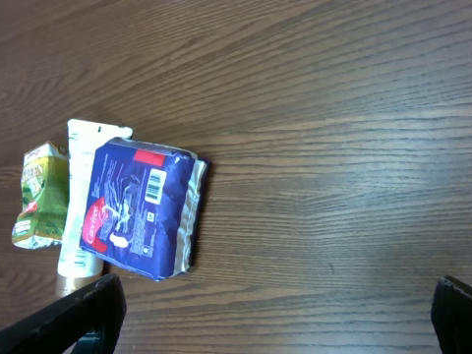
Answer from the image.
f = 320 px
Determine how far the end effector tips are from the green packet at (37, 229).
0.406 metres.
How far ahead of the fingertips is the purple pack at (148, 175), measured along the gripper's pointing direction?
0.214 metres.
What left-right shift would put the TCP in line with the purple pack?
Left by 0.127 metres.
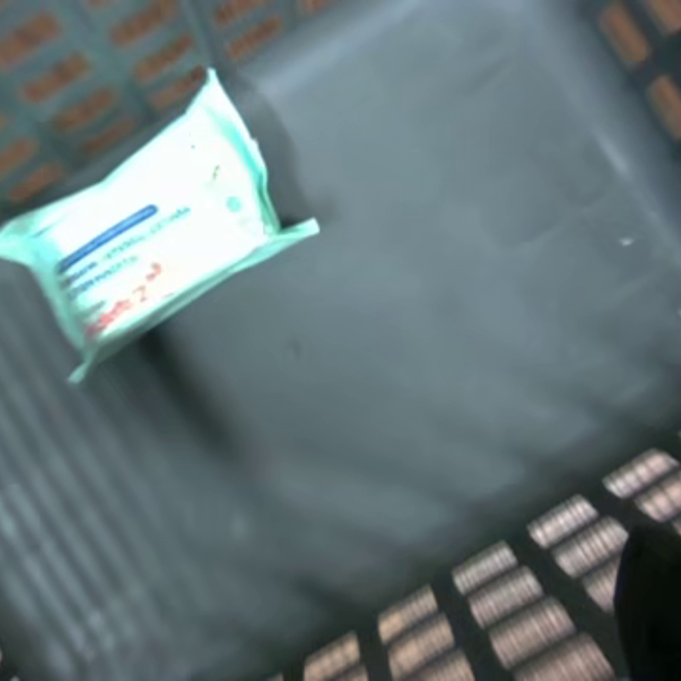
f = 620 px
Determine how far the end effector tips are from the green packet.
0.178 metres.
